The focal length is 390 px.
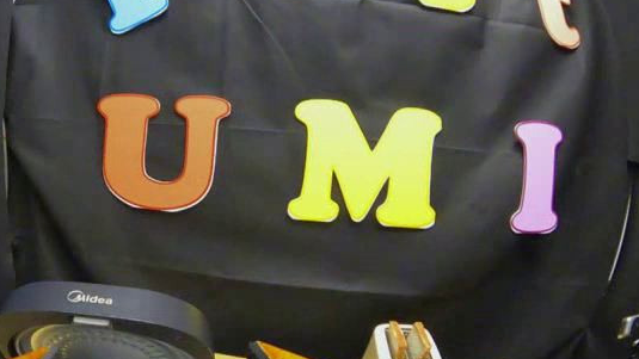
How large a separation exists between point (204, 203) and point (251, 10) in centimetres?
51.0

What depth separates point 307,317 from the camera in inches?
32.11

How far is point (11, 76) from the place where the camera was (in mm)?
688

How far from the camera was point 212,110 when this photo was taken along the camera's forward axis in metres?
0.79

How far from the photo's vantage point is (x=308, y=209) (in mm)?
823

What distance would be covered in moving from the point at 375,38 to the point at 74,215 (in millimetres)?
850

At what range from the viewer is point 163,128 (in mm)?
784

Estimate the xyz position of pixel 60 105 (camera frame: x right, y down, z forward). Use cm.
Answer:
(-60.2, -21.4, 74.0)

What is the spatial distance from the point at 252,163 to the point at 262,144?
0.167 feet

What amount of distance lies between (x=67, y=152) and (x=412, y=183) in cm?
80.4

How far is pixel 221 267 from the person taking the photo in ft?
2.63

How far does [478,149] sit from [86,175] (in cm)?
92.3

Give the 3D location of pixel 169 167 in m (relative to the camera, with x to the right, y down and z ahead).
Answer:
(-0.328, -0.031, 0.788)

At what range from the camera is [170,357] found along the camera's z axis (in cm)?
30.1

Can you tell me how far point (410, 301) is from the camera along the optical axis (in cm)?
84.1

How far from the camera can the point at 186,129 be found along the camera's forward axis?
78.9 centimetres

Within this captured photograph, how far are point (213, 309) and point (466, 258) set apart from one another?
60.8 cm

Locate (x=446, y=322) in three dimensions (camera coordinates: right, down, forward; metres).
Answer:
(0.345, 0.377, 0.855)
